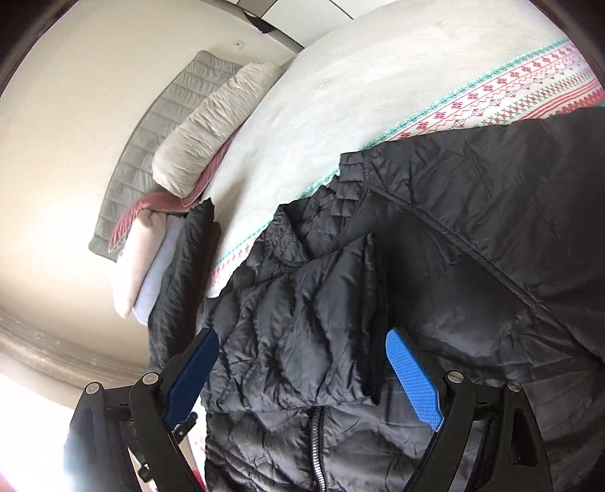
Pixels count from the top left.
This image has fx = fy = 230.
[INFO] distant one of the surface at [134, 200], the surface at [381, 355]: The surface at [134, 200].
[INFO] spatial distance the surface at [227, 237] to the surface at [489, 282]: 57.2cm.
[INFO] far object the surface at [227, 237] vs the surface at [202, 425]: The surface at [227, 237].
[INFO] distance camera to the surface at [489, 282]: 11.3cm.
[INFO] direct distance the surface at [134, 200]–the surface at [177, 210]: 50.5cm.
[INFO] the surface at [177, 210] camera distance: 104.4cm.
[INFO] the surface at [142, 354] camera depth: 160.0cm.
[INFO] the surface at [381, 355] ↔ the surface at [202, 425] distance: 45.6cm.
